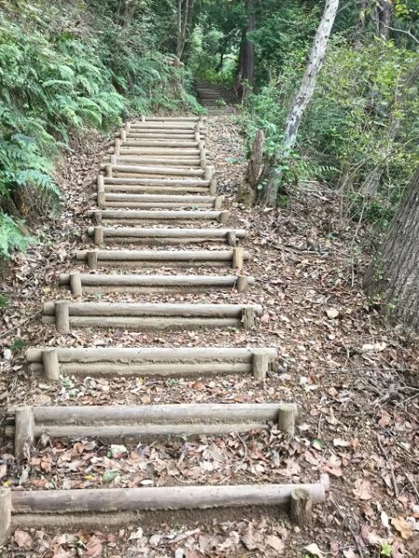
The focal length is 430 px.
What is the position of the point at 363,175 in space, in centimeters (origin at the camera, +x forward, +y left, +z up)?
(827, -299, 201)

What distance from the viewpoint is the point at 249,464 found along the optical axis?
3.80 metres

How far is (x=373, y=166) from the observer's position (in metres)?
8.20

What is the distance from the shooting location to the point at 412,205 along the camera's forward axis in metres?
5.05

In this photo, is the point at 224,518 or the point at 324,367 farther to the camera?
the point at 324,367

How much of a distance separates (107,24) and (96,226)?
1104 centimetres

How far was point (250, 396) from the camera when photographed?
4367 mm

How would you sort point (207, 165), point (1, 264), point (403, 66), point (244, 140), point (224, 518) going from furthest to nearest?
point (244, 140) → point (207, 165) → point (403, 66) → point (1, 264) → point (224, 518)

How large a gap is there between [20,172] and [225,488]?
489 cm

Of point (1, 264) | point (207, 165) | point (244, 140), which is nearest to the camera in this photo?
point (1, 264)

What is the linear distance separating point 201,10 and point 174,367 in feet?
74.5

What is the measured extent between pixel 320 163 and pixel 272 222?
3.56 metres

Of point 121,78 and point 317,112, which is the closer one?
point 317,112

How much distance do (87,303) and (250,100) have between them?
543 inches

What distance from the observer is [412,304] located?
4879 mm

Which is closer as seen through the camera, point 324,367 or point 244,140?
point 324,367

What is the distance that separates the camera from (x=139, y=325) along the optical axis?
521cm

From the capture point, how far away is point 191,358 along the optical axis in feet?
15.3

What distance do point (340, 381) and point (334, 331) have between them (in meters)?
0.77

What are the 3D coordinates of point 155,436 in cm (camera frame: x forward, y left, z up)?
(398, 50, -147)

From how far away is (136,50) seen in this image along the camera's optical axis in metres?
15.6

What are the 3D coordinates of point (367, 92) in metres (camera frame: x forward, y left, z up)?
(9.52, -3.53, 4.17)

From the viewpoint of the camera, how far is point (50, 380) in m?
4.42
